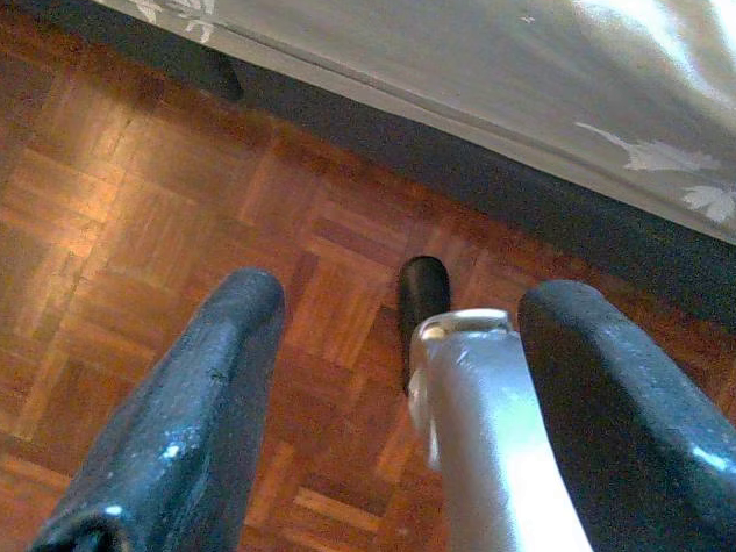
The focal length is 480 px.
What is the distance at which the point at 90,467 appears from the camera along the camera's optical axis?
0.180 ft

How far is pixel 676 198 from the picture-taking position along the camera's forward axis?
36.2 centimetres

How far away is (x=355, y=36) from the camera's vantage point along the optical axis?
30.5 centimetres

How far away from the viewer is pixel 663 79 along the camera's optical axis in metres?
0.248

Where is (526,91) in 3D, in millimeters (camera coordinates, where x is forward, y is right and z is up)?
(296, 101, 118)

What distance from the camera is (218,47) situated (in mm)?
380

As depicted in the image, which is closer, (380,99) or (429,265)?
(380,99)

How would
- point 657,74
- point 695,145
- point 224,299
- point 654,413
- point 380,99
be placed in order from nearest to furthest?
point 654,413 < point 224,299 < point 657,74 < point 695,145 < point 380,99

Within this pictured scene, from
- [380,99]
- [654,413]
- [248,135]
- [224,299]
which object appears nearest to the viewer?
[654,413]

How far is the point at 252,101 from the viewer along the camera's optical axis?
1.951 ft

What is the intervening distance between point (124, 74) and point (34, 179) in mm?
187

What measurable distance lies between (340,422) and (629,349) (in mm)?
633

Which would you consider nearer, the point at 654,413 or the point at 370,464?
the point at 654,413

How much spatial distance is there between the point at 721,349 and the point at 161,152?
0.854 meters

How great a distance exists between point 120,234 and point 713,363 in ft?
2.873

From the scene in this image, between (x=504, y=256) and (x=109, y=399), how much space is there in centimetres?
59.1

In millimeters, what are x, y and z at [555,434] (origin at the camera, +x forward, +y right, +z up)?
(88, 36, -30)

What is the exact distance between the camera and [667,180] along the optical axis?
34.2 centimetres

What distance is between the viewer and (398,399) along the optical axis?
66.6 cm

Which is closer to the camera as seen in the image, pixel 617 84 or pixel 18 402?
pixel 617 84

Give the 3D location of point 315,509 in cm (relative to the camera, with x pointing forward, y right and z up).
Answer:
(67.4, -7.6, -34.0)

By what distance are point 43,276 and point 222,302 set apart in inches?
27.29

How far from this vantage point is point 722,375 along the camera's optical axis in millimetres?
689
